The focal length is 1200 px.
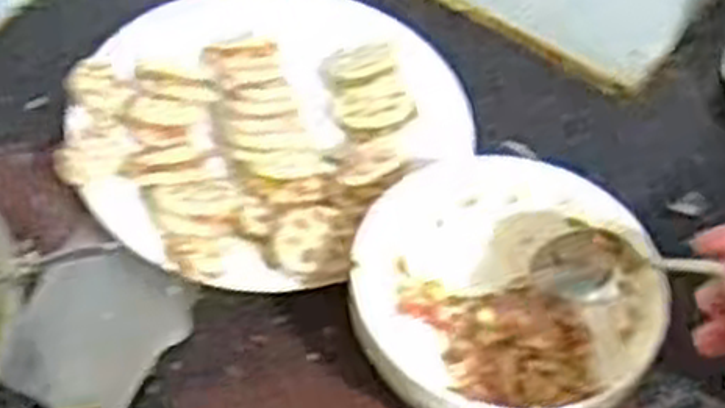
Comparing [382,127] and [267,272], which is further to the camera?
[382,127]

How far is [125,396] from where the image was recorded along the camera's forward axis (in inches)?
24.45

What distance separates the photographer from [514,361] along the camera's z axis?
63.5 centimetres

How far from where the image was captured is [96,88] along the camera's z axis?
28.09 inches

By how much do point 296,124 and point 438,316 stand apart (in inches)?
5.81

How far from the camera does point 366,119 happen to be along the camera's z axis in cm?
72.9

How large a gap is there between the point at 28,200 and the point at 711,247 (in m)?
0.382

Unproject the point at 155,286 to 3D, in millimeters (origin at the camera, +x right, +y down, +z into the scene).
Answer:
(-115, 46, 661)

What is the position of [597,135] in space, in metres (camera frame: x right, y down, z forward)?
(0.155, -0.045, 0.815)

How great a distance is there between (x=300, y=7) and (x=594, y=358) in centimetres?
28.5

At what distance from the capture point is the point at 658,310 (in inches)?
24.01

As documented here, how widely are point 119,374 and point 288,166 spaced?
159 mm

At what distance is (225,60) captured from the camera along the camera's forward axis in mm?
736

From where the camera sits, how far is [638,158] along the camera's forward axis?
31.88 inches

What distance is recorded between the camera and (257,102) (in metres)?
0.722

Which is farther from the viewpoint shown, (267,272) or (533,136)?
(533,136)

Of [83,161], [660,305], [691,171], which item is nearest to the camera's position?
[660,305]

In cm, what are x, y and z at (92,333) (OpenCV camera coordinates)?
(-14.7, 7.1, 64.6)

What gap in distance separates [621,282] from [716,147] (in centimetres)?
22.5

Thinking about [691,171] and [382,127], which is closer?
[382,127]

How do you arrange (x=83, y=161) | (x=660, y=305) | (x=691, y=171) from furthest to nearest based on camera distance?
(x=691, y=171) > (x=83, y=161) > (x=660, y=305)

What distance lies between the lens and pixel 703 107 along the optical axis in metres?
0.820

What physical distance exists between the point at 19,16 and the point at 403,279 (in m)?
0.359
